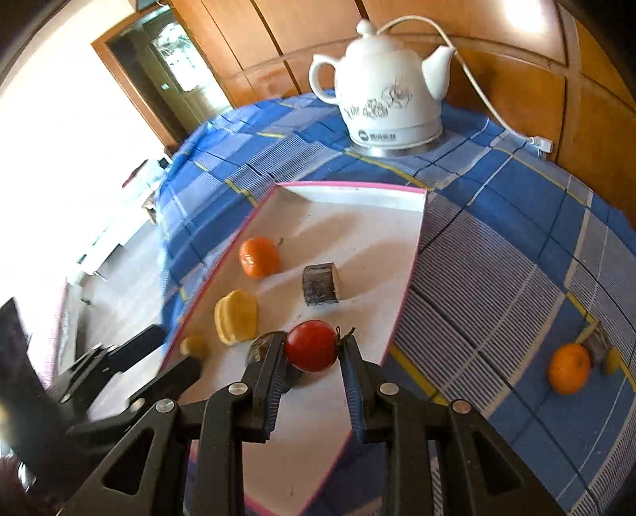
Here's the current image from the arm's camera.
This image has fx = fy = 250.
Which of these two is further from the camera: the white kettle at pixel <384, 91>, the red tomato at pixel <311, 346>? The white kettle.
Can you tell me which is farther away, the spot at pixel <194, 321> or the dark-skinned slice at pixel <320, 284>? The spot at pixel <194, 321>.
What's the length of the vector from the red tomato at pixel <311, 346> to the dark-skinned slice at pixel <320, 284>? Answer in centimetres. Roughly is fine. 9 cm.
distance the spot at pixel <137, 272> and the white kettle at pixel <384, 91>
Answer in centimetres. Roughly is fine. 202 cm.
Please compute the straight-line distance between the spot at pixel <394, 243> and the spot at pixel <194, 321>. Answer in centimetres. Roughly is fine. 21 cm.
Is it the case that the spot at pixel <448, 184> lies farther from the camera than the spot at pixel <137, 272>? No.
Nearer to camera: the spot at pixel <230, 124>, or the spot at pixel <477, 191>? The spot at pixel <477, 191>.
